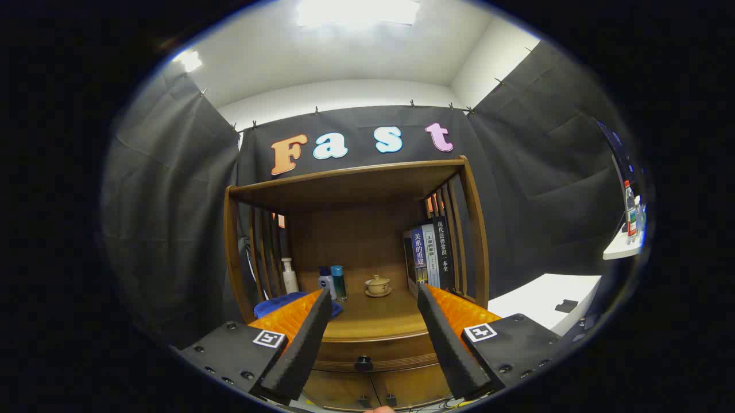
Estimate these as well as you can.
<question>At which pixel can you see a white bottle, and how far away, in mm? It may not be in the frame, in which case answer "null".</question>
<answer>(289,275), 564 mm</answer>
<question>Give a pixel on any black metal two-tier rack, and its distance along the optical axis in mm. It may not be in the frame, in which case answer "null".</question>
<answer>null</answer>
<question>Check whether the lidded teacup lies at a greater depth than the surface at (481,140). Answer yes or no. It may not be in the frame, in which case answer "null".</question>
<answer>No.</answer>
